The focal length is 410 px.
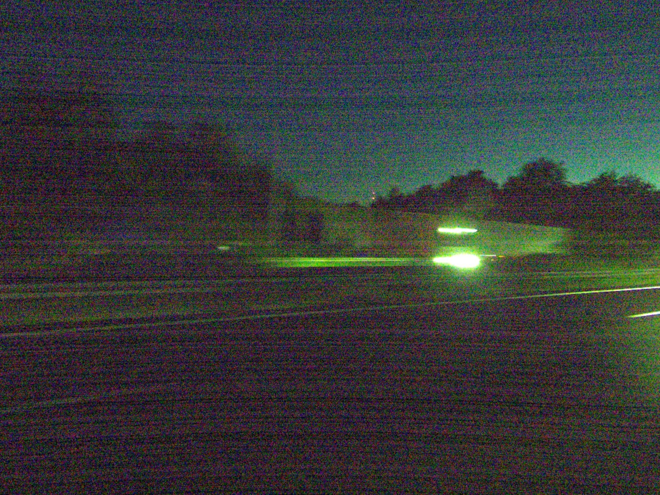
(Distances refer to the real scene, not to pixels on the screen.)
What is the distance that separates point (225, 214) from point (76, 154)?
11.8 meters

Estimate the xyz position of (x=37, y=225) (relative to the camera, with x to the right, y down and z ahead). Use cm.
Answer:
(-2050, -145, 2750)

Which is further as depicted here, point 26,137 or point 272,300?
point 26,137

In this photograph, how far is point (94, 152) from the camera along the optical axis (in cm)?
3132

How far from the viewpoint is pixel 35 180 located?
1069 inches

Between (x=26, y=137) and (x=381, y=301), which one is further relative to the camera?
(x=26, y=137)

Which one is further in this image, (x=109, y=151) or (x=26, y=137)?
(x=109, y=151)

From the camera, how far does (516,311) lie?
10.7 metres

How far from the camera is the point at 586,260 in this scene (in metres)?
20.4

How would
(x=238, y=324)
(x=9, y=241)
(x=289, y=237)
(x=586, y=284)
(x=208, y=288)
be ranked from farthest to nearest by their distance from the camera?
(x=289, y=237) → (x=9, y=241) → (x=586, y=284) → (x=208, y=288) → (x=238, y=324)

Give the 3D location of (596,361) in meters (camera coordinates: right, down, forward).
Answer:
(3.73, 1.55, 5.90)

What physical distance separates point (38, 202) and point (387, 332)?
96.3 feet

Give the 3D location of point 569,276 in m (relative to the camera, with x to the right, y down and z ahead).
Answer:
(11.29, 1.30, 19.75)

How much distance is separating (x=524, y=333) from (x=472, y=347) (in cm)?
190

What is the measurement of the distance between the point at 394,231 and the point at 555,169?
37.9 meters

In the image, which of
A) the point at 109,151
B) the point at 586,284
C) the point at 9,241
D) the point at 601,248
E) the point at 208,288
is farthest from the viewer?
the point at 109,151

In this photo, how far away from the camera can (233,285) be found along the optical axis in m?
10.9

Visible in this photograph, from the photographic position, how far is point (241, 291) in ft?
36.8

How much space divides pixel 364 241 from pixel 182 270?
36023 mm

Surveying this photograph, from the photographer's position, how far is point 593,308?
11.6 metres

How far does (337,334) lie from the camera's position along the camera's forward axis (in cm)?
737

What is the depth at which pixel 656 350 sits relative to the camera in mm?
6692

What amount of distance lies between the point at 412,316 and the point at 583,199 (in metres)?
79.6
